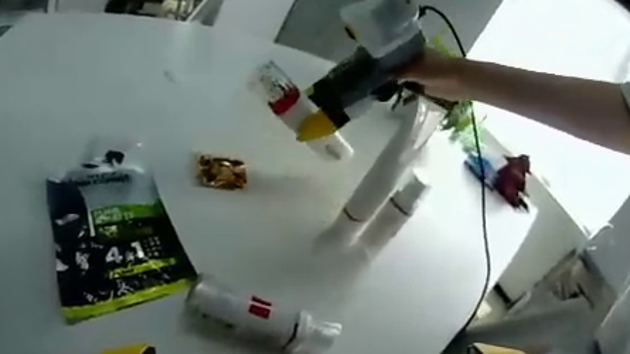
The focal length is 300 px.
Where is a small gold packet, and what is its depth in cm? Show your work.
Pixel: (220, 173)
Opposite edges: (198, 169), (245, 176)
Apparent span = √((245 − 198)² + (176 − 169)²) = 48 px
True span ≈ 5.7 cm
Distance from the camera = focal length × true span ÷ apparent span = 300 × 5.7 ÷ 48 = 35.6 cm
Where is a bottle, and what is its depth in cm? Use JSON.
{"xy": [276, 88], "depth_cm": 31.0}
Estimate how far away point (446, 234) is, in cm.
52.4
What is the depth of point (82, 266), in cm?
18.0
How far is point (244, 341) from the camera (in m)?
0.213
